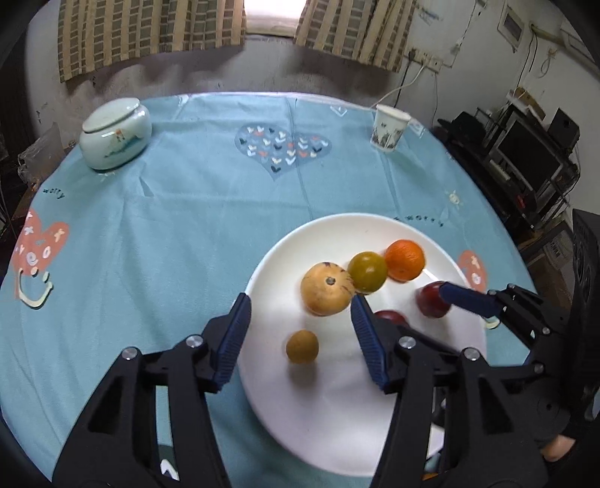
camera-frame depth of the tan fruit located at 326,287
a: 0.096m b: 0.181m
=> b
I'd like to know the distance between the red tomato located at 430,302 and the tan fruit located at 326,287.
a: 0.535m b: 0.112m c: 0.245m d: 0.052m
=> b
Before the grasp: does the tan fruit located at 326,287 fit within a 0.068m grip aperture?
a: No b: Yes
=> b
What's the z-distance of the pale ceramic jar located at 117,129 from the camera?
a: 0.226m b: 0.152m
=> a
